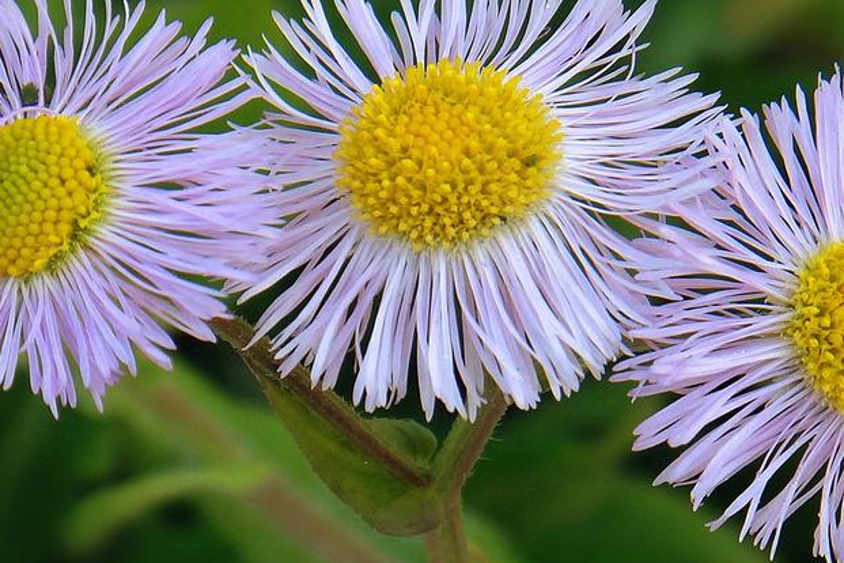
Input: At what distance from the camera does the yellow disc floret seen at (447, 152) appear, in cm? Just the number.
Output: 11.3
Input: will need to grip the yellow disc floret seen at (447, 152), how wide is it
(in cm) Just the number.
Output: 1.0
